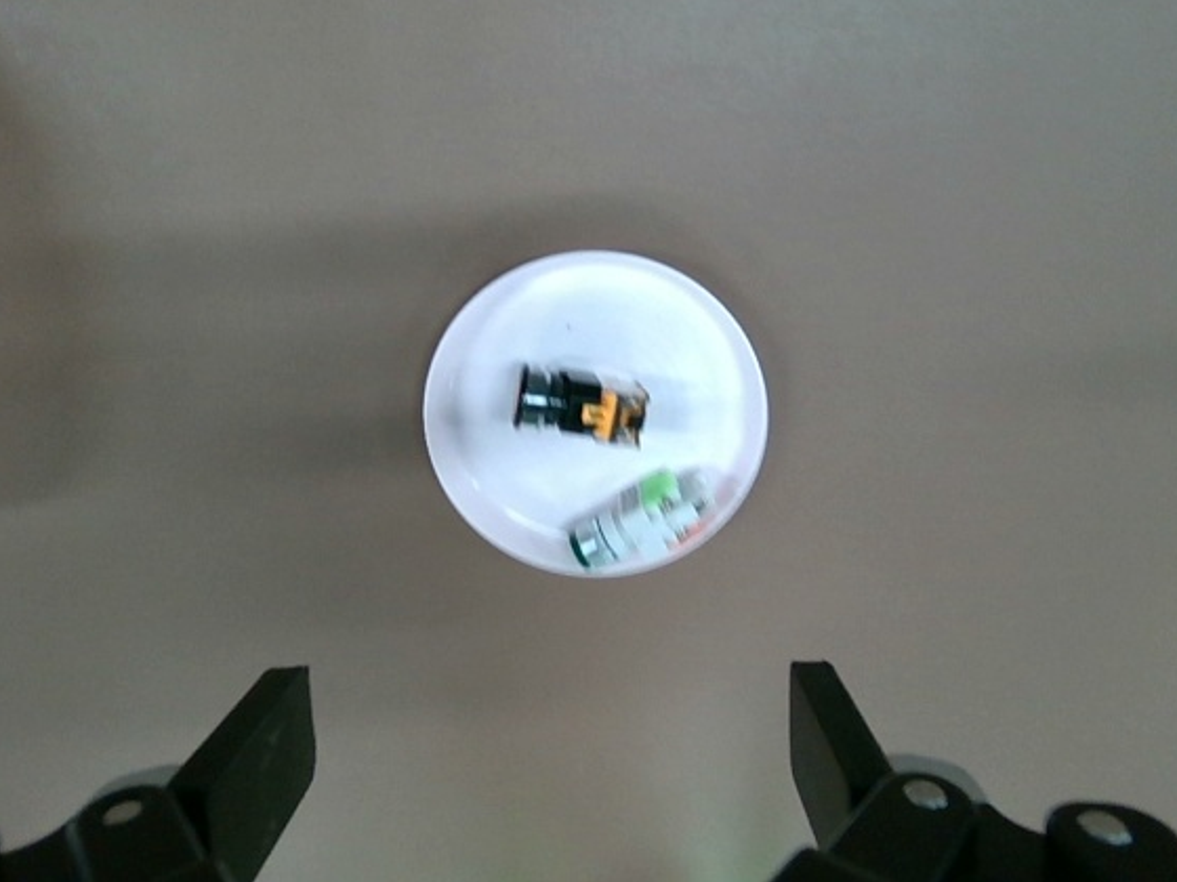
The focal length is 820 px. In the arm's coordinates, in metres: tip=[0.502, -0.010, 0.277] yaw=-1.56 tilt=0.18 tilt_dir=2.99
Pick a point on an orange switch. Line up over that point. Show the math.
Orange switch: pixel (576, 406)
Spot straight below the gripper: (592, 339)
Gap right in the picture ≈ -0.008 m
Gap up in the picture ≈ -0.026 m
Picture right, in the arm's axes = (cos(yaw), sin(yaw)) = (cos(-1.56), sin(-1.56)) = (0.011, -1.000)
Picture up, in the arm's axes = (-sin(yaw), cos(yaw)) = (1.000, 0.011)
Move = gap right · picture right + gap up · picture up = -0.008 · (0.011, -1.000) + (-0.026) · (1.000, 0.011) = (-0.026, 0.008) m
Goal = tip + move = (0.502, -0.010) + (-0.026, 0.008) = (0.476, -0.002) m
Length of the move = √((-0.026)² + 0.008²) = 0.027 m
Lined up already (within 0.02 m)? 0.027 ≥ 0.02, so no
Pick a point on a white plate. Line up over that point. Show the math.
White plate: pixel (484, 452)
Spot straight below the gripper: (592, 339)
Gap right in the picture ≈ -0.063 m
Gap up in the picture ≈ -0.064 m
Picture right, in the arm's axes = (cos(yaw), sin(yaw)) = (cos(-1.56), sin(-1.56)) = (0.011, -1.000)
Picture up, in the arm's axes = (-sin(yaw), cos(yaw)) = (1.000, 0.011)
Move = gap right · picture right + gap up · picture up = -0.063 · (0.011, -1.000) + (-0.064) · (1.000, 0.011) = (-0.065, 0.062) m
Goal = tip + move = (0.502, -0.010) + (-0.065, 0.062) = (0.437, 0.052) m
Length of the move = √((-0.065)² + 0.062²) = 0.090 m
Lined up already (within 0.02 m)? 0.090 ≥ 0.02, so no
